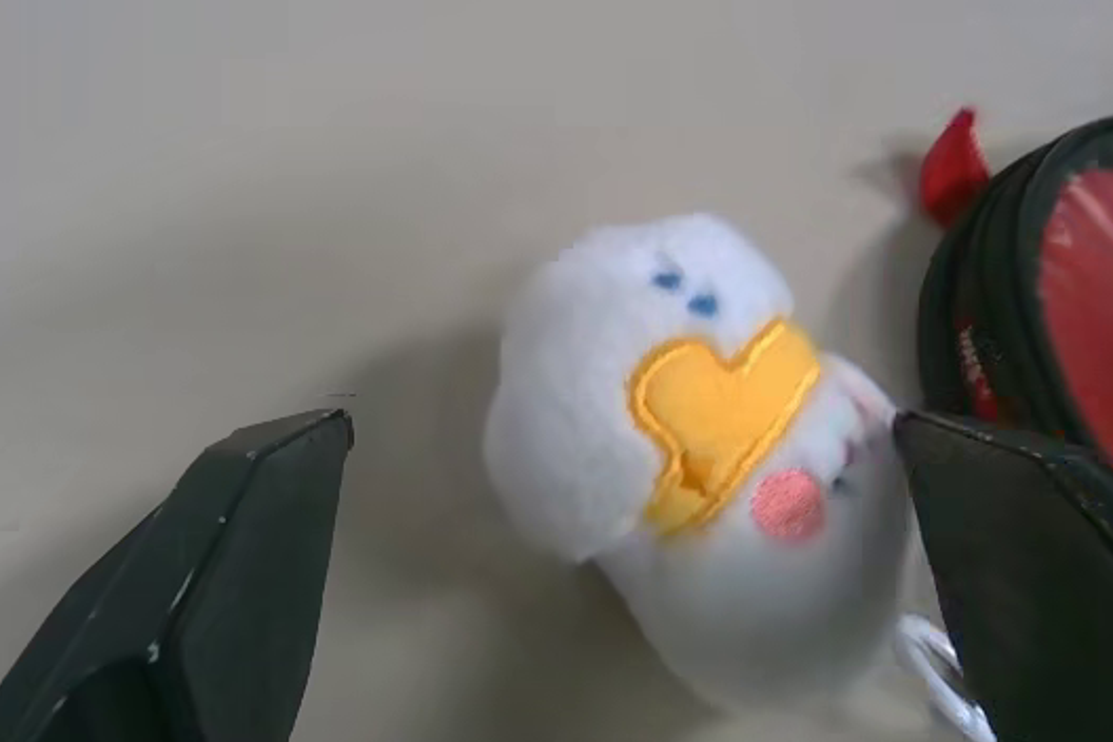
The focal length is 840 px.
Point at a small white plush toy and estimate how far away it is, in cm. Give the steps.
Location: (673, 441)
Edges: (531, 283), (884, 636)
Apparent size = √((884 - 531)² + (636 - 283)²) = 499 px
True size ≈ 6.5 cm
Depth = focal length · true size / apparent size = 840 · 6.5 / 499 = 10.9 cm
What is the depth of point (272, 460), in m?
0.078
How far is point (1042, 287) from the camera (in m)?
0.153
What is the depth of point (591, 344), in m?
0.105
